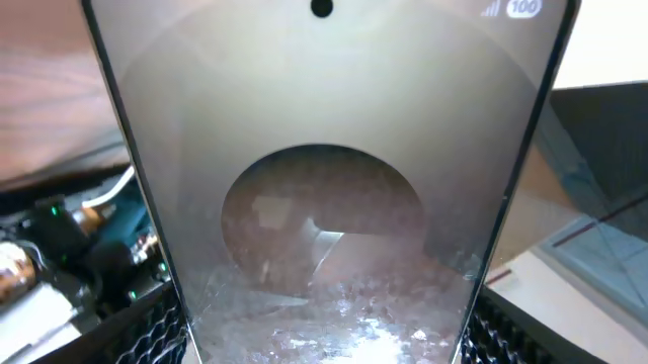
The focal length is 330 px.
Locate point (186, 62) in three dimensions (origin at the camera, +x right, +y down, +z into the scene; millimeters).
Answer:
(-26, -22, 60)

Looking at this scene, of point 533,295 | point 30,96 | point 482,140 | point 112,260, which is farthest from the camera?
point 533,295

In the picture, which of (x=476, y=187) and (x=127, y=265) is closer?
(x=476, y=187)

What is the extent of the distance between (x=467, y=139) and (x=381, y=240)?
29mm

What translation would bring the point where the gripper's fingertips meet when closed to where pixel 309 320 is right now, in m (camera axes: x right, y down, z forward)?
(-0.004, 0.004, -0.006)

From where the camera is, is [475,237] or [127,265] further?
[127,265]

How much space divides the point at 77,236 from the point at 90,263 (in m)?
0.048

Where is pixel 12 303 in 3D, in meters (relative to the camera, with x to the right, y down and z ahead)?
(-0.393, 0.152, 0.408)

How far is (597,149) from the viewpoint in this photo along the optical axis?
857 mm

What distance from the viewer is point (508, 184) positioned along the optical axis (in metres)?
0.070

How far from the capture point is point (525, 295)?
8.724ft

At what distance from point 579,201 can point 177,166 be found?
1.132 m

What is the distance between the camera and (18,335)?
40.9 cm

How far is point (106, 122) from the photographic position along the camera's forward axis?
0.389m

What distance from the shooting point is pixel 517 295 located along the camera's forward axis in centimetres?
271.6

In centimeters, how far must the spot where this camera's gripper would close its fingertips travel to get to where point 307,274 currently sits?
1.7

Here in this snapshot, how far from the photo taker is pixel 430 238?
0.253 feet

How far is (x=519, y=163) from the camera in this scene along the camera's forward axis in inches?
2.67

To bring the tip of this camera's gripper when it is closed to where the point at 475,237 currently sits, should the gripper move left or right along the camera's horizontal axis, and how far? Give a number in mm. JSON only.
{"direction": "right", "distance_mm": 36}

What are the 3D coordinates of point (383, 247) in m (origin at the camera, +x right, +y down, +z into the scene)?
(0.013, 0.015, 0.078)

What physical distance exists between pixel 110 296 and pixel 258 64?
18.28 inches

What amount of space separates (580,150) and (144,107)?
3.720ft

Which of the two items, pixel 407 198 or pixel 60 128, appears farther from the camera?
pixel 60 128

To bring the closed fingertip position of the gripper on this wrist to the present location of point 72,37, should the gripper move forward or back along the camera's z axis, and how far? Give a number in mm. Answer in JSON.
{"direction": "forward", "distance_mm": 136}

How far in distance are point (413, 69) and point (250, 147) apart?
0.035 metres

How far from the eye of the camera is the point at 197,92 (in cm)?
6.3

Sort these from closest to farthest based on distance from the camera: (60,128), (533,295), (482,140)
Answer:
(482,140), (60,128), (533,295)
